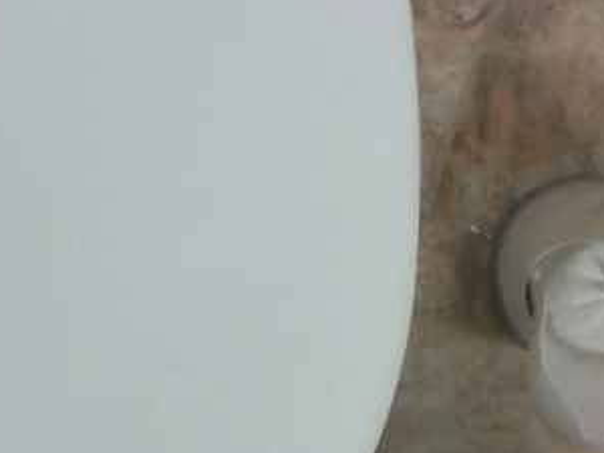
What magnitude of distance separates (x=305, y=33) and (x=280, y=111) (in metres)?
0.031

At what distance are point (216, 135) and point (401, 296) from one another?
0.091 metres

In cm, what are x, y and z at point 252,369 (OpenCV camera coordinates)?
(-1.8, 5.2, 43.9)

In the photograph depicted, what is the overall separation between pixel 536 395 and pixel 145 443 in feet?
2.175

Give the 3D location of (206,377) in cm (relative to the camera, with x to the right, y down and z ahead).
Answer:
(-3.4, 5.5, 43.7)

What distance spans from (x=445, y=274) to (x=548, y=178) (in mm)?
118

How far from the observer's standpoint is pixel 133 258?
438 millimetres

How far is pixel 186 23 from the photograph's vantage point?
0.447m

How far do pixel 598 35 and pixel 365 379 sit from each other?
2.253 feet

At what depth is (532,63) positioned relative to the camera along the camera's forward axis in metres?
1.054

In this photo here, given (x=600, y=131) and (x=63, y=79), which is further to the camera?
(x=600, y=131)

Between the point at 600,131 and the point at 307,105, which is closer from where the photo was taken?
the point at 307,105

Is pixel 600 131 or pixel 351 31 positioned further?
pixel 600 131

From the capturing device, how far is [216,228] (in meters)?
0.442

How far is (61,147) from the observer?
438 mm

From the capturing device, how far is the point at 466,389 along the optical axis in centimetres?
105.0

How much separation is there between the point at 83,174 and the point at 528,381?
68.3 cm

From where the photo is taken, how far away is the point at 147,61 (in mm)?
444

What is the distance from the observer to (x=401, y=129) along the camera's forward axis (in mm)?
464

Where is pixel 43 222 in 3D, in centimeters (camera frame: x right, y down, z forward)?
(-9.4, -0.2, 43.6)

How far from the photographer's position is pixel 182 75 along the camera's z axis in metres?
0.445
